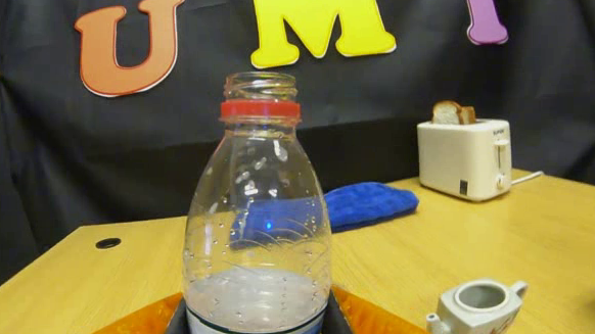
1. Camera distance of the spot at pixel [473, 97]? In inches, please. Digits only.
28.2
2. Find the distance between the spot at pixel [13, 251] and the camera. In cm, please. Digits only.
54.5
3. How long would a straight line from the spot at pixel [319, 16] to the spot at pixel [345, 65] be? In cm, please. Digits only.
13.9
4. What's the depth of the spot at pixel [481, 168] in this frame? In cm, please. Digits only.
51.2
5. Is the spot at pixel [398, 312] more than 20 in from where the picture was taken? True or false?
false
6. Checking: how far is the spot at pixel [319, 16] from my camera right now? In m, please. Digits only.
0.655
